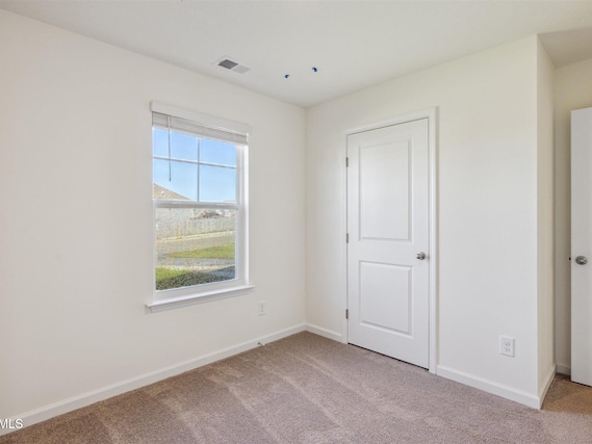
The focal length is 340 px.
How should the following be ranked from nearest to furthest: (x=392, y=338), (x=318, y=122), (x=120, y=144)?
1. (x=120, y=144)
2. (x=392, y=338)
3. (x=318, y=122)

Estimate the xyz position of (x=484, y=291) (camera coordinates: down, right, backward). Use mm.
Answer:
(498, 1345, -2395)

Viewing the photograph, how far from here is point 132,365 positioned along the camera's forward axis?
244 centimetres

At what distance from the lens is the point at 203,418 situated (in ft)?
6.82

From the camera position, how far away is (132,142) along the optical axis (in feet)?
7.98

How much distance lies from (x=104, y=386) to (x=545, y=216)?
3.28 meters

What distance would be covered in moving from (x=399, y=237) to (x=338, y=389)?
1296 millimetres

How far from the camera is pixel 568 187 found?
2.56 meters

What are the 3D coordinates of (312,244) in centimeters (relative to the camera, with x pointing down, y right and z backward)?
(24, 18, -362)

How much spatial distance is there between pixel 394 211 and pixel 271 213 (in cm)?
119

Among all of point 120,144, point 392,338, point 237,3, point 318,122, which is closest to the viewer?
point 237,3

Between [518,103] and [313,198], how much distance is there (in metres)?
1.95

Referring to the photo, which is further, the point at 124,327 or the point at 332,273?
the point at 332,273

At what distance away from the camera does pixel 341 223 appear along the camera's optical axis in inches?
131

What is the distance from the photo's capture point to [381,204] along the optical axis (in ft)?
9.85

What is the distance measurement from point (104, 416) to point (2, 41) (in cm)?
228

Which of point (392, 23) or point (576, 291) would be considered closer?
point (392, 23)

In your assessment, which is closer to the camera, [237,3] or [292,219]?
[237,3]

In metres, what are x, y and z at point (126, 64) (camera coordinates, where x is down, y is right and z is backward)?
(-1.11, -1.20, -2.40)

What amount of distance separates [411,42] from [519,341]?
2135 millimetres

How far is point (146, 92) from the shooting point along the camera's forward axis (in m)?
2.50

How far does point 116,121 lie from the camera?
2.36 m

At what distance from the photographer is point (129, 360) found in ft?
7.94
